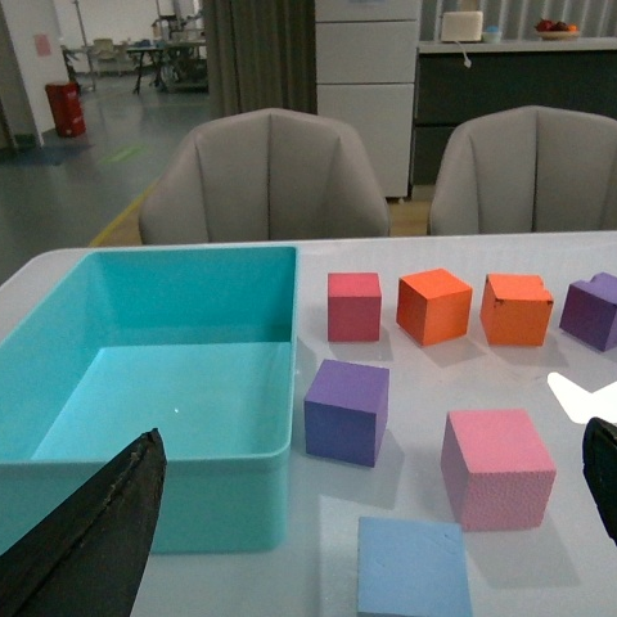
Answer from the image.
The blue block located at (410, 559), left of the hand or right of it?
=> Right
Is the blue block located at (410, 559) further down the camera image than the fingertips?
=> Yes
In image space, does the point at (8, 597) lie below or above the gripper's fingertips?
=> Below
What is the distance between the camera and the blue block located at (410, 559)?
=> 283 millimetres
